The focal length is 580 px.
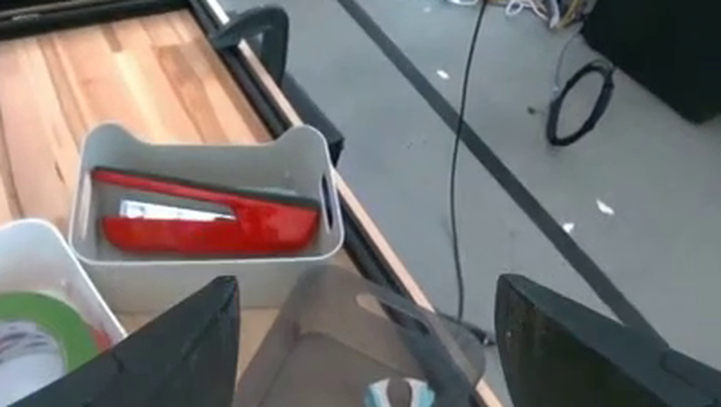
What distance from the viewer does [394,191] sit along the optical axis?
1738mm

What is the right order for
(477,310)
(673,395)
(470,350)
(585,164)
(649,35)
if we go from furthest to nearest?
(649,35), (585,164), (477,310), (470,350), (673,395)

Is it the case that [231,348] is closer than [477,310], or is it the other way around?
[231,348]

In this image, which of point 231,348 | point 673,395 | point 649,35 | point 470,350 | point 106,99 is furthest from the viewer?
point 649,35

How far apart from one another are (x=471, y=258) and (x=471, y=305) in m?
0.152

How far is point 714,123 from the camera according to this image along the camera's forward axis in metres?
2.277

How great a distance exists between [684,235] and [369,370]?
1724 mm

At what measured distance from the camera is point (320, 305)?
1.470ft

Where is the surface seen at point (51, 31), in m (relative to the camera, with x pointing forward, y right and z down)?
(0.626, -0.348, -0.193)

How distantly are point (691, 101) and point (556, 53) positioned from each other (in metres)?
0.518

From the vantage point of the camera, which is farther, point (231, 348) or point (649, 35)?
point (649, 35)

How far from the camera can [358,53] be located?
2.137m

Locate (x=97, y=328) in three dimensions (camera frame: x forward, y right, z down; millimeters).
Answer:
(388, -181, 86)

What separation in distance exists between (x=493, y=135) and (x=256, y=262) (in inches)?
66.38

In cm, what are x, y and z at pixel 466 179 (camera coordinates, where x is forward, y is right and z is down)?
(183.3, 32.4, -7.6)

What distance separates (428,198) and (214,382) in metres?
1.680

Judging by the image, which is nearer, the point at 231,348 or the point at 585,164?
the point at 231,348

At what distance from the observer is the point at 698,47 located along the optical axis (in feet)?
6.980

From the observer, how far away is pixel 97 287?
0.400 m

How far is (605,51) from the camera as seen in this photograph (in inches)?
94.57

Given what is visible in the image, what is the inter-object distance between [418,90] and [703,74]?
1.031 m

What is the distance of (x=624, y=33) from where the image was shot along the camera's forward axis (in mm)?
2303

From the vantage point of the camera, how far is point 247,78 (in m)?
0.628
